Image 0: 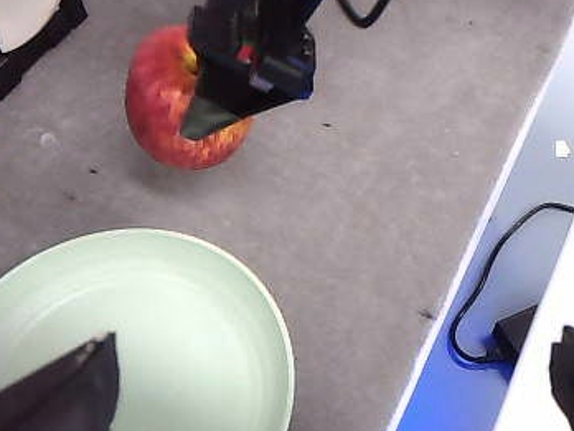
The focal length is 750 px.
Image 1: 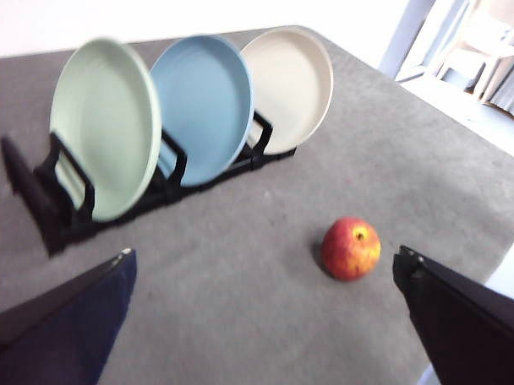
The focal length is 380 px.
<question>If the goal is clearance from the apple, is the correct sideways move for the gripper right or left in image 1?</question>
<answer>left</answer>
